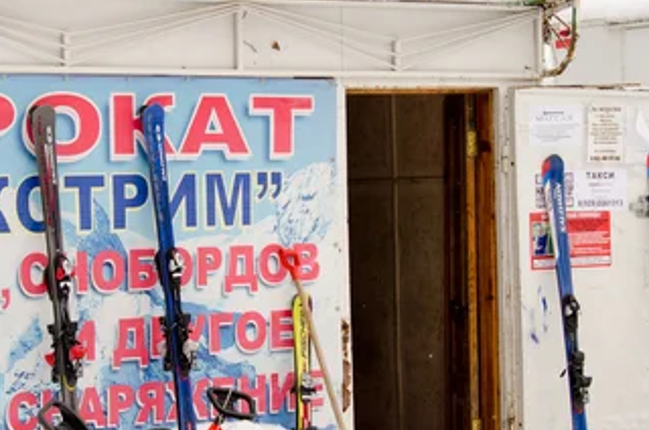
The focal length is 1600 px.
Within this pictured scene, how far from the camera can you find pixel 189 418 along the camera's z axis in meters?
8.35

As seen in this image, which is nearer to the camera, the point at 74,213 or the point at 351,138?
the point at 74,213

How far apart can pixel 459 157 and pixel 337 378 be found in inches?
68.0

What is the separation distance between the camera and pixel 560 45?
36.6 ft

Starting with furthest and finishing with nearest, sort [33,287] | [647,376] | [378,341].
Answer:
1. [378,341]
2. [647,376]
3. [33,287]

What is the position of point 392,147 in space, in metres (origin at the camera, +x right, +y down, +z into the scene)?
(0.47, -0.48, 11.22)

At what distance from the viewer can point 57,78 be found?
8.26m

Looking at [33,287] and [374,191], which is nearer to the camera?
[33,287]

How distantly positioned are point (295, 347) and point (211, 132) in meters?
1.28

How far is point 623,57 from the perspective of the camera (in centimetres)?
1303

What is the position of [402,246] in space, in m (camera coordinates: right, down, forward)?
(0.54, 0.22, 11.16)

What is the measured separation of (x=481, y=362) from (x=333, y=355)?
3.65 feet

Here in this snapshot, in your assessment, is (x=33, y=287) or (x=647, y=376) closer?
(x=33, y=287)

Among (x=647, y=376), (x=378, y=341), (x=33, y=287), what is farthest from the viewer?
(x=378, y=341)

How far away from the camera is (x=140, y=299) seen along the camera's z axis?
8.52 metres

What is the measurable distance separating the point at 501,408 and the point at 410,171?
2140 mm

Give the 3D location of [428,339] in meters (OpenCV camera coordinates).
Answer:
(0.71, 0.85, 10.89)

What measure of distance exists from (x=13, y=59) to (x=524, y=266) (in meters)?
3.25

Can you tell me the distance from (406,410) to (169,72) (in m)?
3.63

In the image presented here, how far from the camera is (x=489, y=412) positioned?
9695 millimetres

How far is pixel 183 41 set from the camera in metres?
8.67

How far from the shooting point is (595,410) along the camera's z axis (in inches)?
376

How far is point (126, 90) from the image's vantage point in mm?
8443
